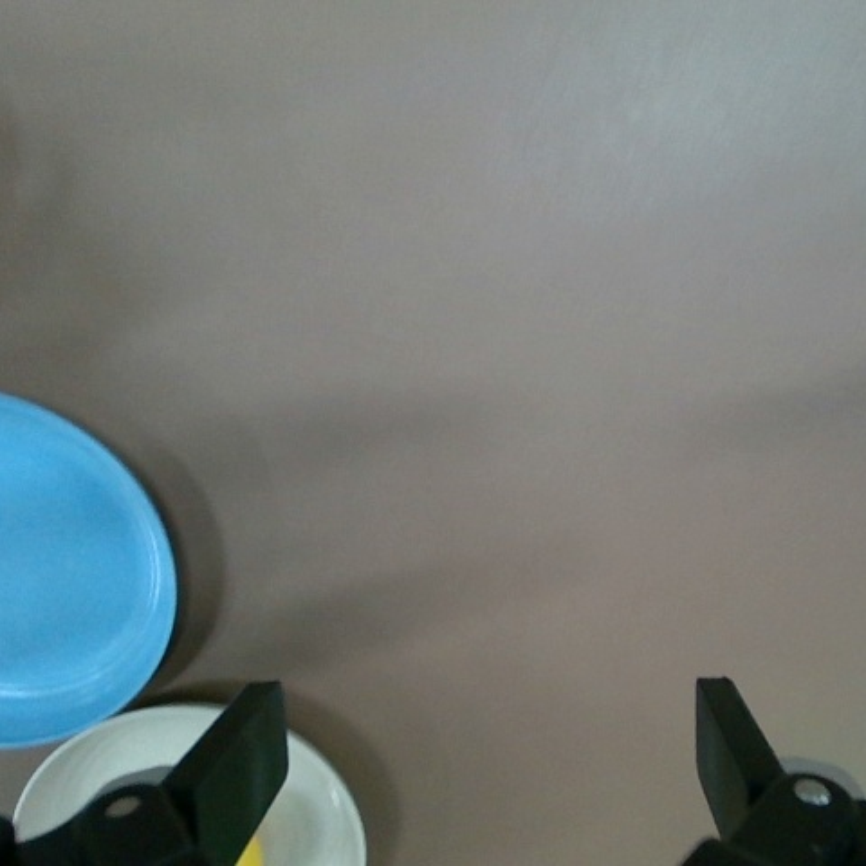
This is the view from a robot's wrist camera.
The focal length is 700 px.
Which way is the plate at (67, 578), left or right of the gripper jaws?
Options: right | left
left
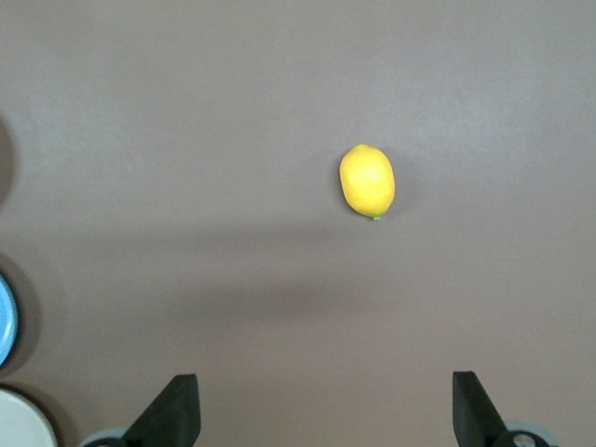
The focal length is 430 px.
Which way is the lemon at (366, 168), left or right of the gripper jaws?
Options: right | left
right
